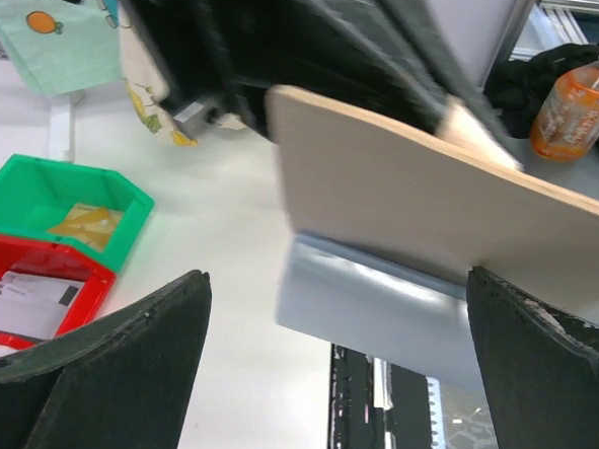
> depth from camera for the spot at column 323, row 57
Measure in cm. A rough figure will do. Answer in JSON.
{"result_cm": 12}
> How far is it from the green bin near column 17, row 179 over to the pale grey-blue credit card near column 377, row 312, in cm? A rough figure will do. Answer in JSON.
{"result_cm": 62}
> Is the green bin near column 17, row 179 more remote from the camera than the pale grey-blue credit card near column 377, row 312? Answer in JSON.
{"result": true}
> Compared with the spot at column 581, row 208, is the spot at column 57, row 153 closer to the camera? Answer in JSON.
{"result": false}
